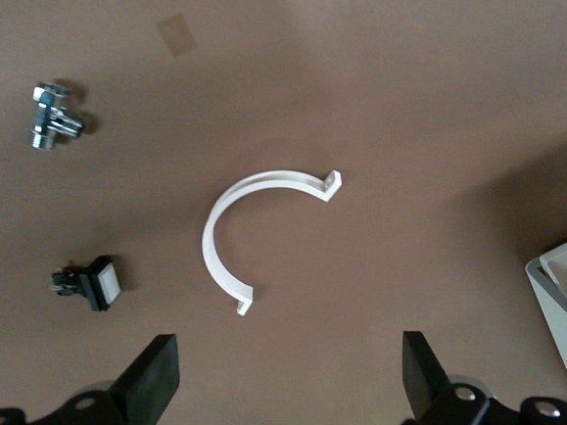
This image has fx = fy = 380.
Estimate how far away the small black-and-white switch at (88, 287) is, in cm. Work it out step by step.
Actual span ≈ 6.1 cm
Edge pixels: (60, 295), (117, 279)
Span in pixels = √((117 - 60)² + (295 - 279)²) = 59 px
Distance from the camera = focal length · actual span / span in pixels = 380 · 6.1 / 59 = 39.3 cm
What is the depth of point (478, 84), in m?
0.365
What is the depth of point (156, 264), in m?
0.415
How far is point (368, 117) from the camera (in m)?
0.368
